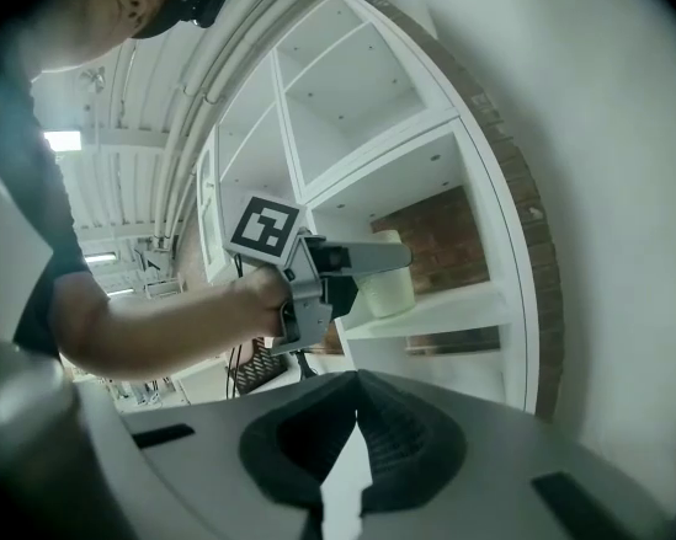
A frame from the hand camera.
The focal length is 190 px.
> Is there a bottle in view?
no
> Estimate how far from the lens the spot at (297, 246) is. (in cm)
17.0 cm
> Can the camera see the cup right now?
yes
